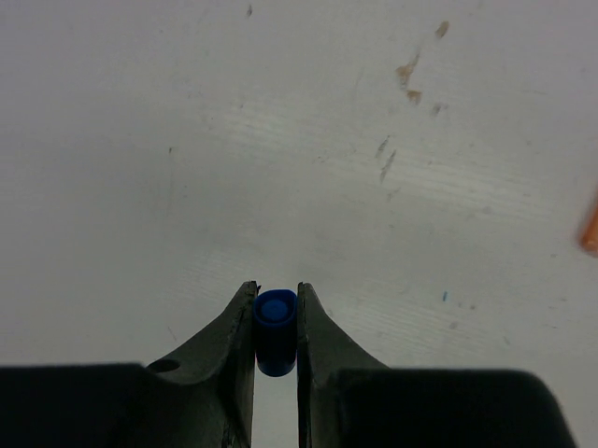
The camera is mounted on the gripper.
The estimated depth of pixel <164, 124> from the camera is 8 inches.
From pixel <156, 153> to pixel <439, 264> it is 7 inches.
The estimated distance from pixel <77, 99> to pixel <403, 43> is 7 inches.
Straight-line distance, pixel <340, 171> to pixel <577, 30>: 6 inches.
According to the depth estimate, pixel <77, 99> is 8 inches from the camera.
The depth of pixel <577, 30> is 8 inches.
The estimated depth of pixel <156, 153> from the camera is 8 inches.
